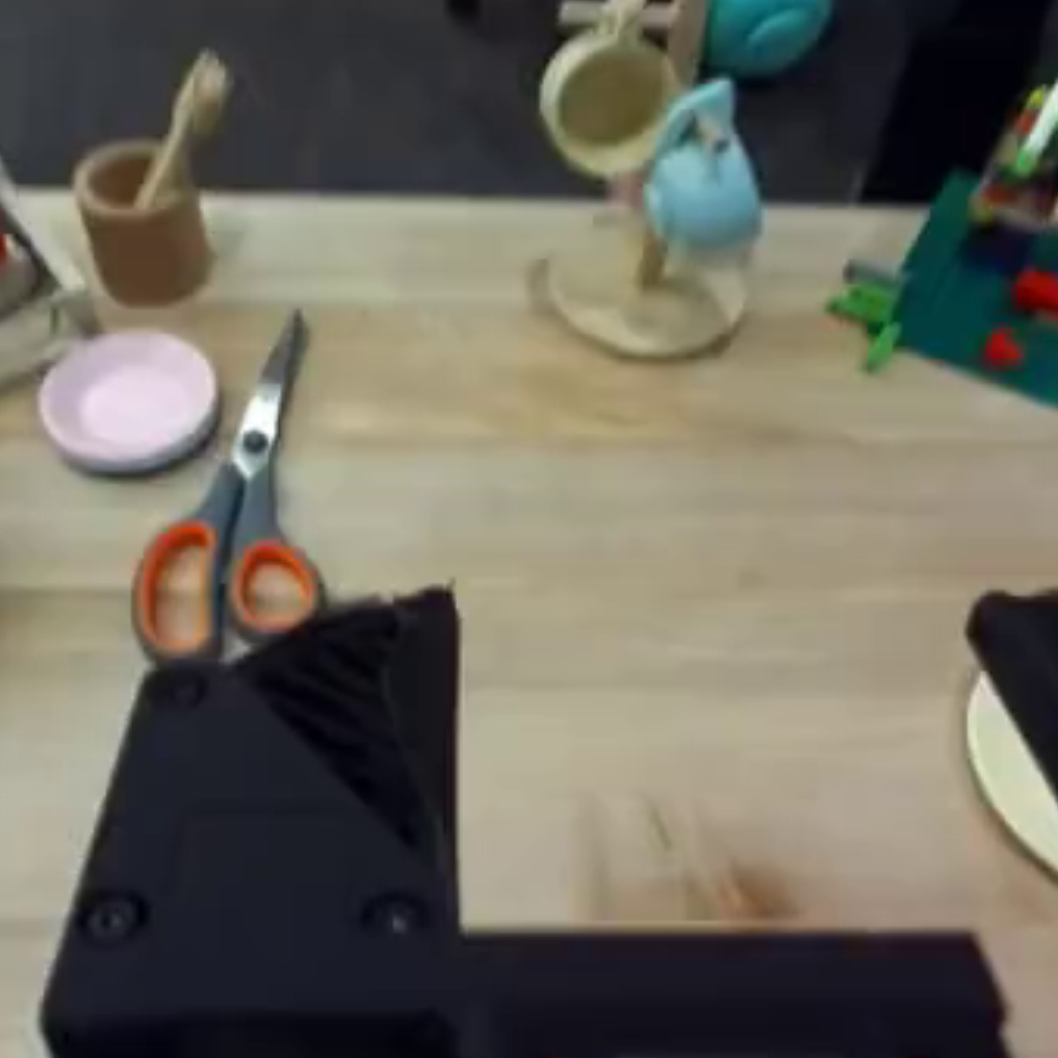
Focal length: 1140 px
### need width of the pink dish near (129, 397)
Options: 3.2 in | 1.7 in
3.2 in

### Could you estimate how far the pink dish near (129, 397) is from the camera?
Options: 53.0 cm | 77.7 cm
53.0 cm

